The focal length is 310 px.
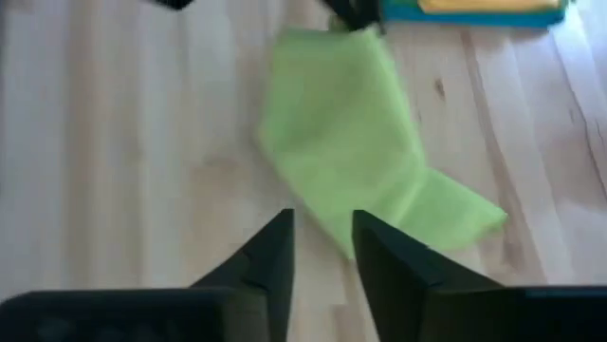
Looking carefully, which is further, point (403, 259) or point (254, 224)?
point (254, 224)

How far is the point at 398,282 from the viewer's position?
0.229 ft

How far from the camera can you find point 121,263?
0.273m

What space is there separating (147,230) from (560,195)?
0.401m

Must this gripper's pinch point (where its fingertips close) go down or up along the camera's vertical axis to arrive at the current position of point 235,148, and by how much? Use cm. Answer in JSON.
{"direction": "up", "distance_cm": 4.0}

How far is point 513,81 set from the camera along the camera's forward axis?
326 millimetres

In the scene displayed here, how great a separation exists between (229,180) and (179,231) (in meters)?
0.064

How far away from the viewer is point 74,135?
29.2cm

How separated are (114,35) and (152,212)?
0.187 metres

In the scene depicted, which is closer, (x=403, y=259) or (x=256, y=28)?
(x=403, y=259)

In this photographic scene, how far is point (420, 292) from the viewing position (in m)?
0.060

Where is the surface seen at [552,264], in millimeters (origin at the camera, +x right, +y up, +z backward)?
(240, -90, -293)

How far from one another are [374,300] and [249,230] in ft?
0.690

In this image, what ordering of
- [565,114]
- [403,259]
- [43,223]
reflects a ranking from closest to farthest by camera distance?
[403,259] < [43,223] < [565,114]

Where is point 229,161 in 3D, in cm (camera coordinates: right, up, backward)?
(-7.0, 0.8, -29.5)

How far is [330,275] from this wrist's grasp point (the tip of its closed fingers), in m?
0.189

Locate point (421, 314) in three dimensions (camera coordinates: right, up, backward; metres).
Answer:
(0.024, -0.028, -0.061)

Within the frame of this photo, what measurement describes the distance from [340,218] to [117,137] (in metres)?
0.225

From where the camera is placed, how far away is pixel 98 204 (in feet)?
0.922

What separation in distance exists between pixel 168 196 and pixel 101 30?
0.188 metres

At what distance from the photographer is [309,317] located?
0.898 ft

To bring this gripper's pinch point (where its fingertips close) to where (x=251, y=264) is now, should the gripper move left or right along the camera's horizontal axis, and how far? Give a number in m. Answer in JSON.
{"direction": "left", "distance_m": 0.021}

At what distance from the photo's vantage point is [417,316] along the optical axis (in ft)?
0.204

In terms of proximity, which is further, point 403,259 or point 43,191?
point 43,191

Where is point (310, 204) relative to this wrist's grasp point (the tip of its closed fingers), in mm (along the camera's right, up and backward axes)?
(-3, -11, -164)

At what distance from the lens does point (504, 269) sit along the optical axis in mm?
290

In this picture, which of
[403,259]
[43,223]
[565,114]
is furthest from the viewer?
[565,114]
